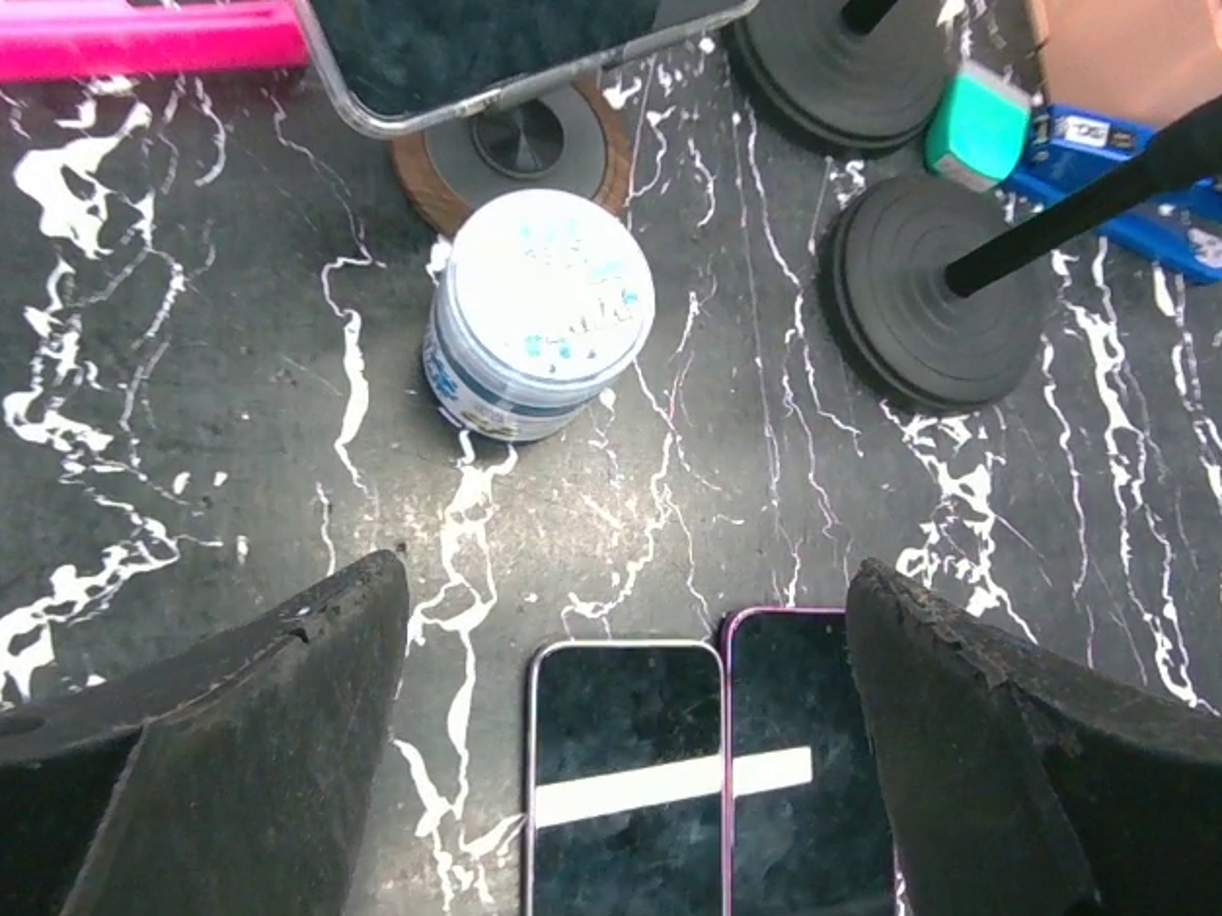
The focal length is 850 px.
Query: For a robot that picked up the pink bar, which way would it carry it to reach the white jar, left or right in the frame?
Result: right
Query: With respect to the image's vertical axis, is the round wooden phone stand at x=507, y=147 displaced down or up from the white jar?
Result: up
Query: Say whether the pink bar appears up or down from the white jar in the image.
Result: up
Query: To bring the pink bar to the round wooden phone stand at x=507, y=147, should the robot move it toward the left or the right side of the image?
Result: right
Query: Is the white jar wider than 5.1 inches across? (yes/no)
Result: No.
